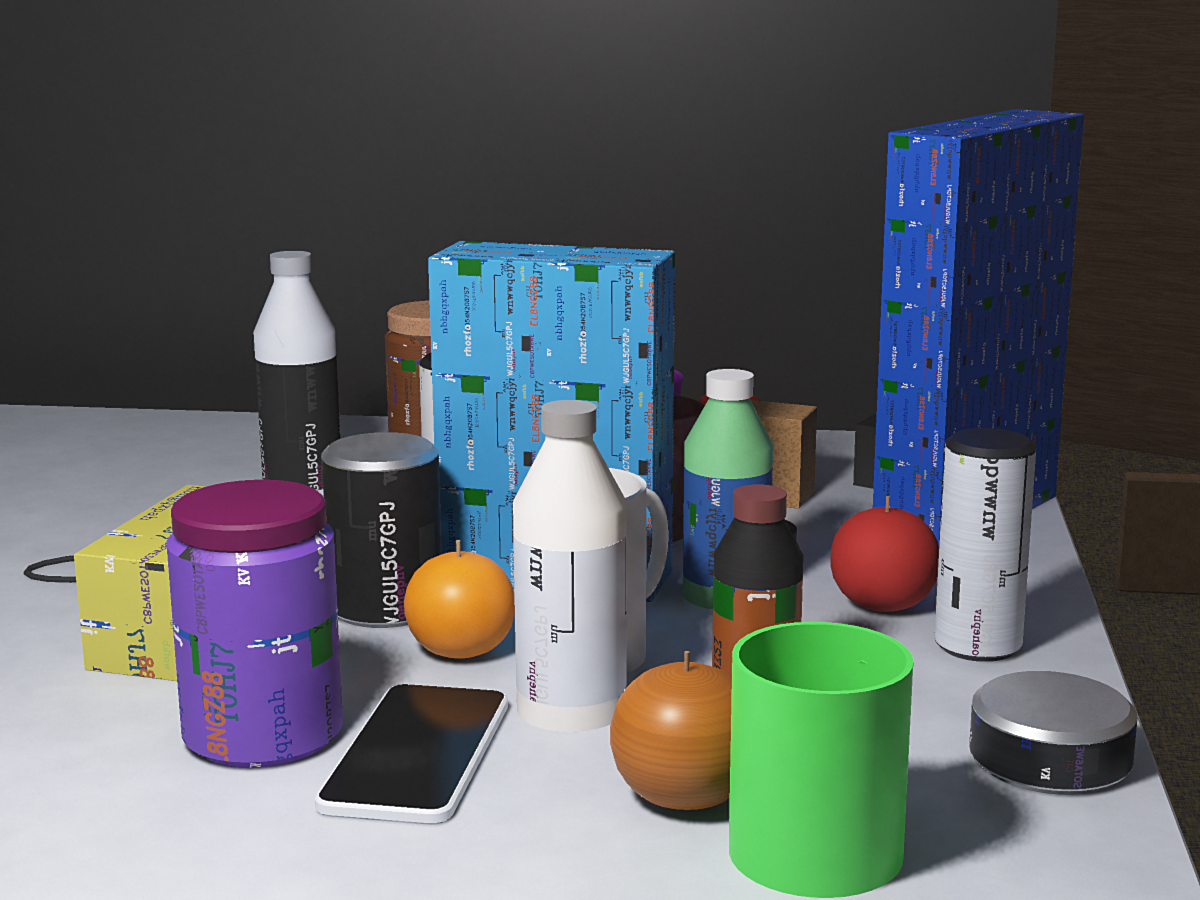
Q: Check the photo: how much farther is point (163, 193) than point (1022, 411)?
A: 0.40 m
Q: Check whether the distance from the camera to the box at (974, 295) is below 0.7 m.
A: no
Q: Work out how far point (401, 223) is from the camera's viewpoint.
A: 1.70 m
Q: What's the distance to the can at (380, 521) from the camera position?
A: 1.12 m
